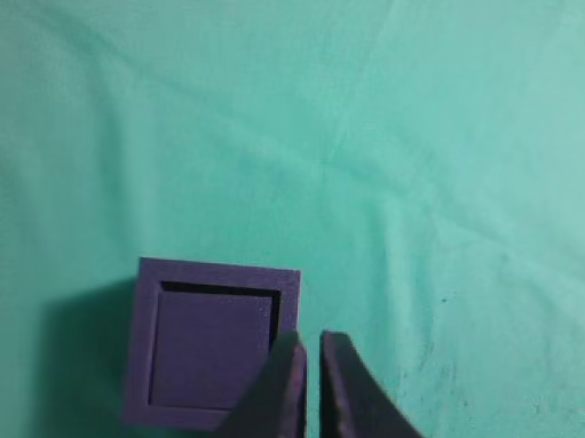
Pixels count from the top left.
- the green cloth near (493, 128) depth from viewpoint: 36 centimetres.
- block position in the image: (213, 349)
